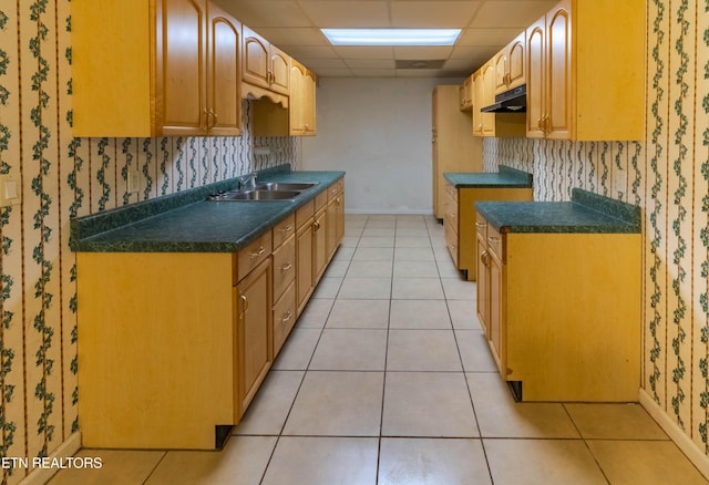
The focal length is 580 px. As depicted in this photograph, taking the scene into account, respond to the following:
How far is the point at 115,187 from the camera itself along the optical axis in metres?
2.53

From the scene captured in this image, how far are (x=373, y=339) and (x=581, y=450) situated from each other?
1.50 metres

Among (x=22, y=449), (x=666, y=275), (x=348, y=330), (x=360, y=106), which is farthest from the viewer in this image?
(x=360, y=106)

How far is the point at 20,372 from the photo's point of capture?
187 cm

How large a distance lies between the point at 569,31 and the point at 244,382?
81.5 inches

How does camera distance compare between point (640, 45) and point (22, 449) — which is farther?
point (640, 45)

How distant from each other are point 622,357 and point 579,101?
1.15 metres

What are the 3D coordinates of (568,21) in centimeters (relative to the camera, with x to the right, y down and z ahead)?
(96, -99, 260)

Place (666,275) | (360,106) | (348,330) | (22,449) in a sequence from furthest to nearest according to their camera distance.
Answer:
(360,106), (348,330), (666,275), (22,449)

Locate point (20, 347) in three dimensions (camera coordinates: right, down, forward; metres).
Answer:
(-1.07, 0.33, 1.86)

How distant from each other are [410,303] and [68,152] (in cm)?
271

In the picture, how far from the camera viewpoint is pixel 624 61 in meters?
2.51

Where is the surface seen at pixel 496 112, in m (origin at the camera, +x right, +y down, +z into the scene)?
(1.24, -1.13, 5.06)

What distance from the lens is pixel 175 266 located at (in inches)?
85.7

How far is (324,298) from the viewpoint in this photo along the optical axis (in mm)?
4438

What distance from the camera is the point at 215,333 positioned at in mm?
2193

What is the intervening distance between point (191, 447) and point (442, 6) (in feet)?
11.2

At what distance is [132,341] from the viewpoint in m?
2.20

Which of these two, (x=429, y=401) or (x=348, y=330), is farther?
(x=348, y=330)

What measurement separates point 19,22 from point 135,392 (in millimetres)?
1342

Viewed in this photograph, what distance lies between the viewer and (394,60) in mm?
6879

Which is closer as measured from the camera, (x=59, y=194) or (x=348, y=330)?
(x=59, y=194)

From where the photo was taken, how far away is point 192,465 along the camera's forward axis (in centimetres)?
214
